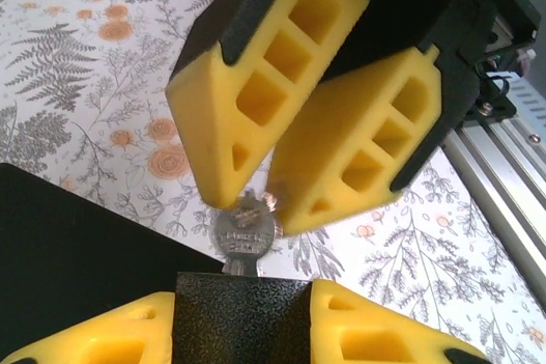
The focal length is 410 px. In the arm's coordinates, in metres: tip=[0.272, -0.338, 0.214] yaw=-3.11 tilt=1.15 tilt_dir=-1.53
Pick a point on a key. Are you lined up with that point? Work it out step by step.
Key: pixel (243, 230)
Where the gripper would land, going straight down: (238, 308)
Offset right in the image: about 0.002 m
Offset up in the image: about 0.017 m
Image right, in the arm's axes = (cos(yaw), sin(yaw)) = (cos(-3.11), sin(-3.11)) = (-1.000, -0.032)
Image up, in the arm's axes = (-sin(yaw), cos(yaw)) = (0.032, -1.000)
Move = offset right * image right + offset up * image up = 0.002 * (-1.000, -0.032) + 0.017 * (0.032, -1.000) = (-0.001, -0.017) m
New position = tip + move = (0.272, -0.338) + (-0.001, -0.017) = (0.271, -0.355) m
Distance to move = sqrt((-0.001)^2 + (-0.017)^2) = 0.017 m
Lined up (within 0.02 m)? 0.017 < 0.02, so yes
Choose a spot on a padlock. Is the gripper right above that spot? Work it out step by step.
Padlock: pixel (242, 325)
Where the gripper would land, going straight down: (238, 308)
Offset right in the image: about 0.001 m
Offset up in the image: about -0.006 m
Image right, in the arm's axes = (cos(yaw), sin(yaw)) = (cos(-3.11), sin(-3.11)) = (-1.000, -0.032)
Image up, in the arm's axes = (-sin(yaw), cos(yaw)) = (0.032, -1.000)
Move = offset right * image right + offset up * image up = 0.001 * (-1.000, -0.032) + (-0.006) * (0.032, -1.000) = (-0.001, 0.006) m
New position = tip + move = (0.272, -0.338) + (-0.001, 0.006) = (0.271, -0.332) m
Distance to move = sqrt((-0.001)^2 + 0.006^2) = 0.006 m
Lined up (within 0.02 m)? 0.006 < 0.02, so yes
